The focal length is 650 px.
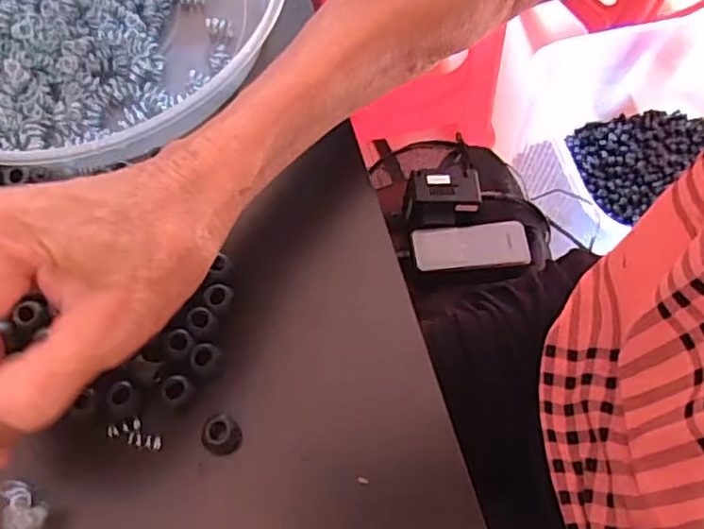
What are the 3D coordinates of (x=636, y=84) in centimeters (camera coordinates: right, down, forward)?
(53.9, -34.0, 122.7)

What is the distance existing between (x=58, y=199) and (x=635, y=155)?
1205 mm

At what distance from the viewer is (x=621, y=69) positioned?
1197 mm

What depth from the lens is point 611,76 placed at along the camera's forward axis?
1204 millimetres

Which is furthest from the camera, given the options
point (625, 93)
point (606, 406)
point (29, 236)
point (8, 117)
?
point (625, 93)

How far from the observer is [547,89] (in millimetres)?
1185

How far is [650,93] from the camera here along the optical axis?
49.12 inches

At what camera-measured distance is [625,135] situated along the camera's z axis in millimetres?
1238

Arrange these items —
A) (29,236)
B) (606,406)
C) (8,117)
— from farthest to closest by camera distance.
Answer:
(606,406) → (8,117) → (29,236)

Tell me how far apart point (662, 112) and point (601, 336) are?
3.267ft

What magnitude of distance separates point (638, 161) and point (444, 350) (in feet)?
2.932

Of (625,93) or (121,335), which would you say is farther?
(625,93)

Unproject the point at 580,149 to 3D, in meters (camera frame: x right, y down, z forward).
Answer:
(0.438, -0.219, 1.240)

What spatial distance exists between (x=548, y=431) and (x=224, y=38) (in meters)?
0.320

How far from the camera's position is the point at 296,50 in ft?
0.913

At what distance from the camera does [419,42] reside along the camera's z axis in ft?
1.008

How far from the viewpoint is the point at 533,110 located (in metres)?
1.204

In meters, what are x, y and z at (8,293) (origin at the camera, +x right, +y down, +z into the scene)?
(-0.108, 0.009, 0.203)

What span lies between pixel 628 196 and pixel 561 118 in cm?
19.6

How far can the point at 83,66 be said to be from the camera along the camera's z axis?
348 millimetres

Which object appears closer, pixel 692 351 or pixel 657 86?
pixel 692 351

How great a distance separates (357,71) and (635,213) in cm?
103.0

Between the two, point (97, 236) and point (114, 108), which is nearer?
point (97, 236)
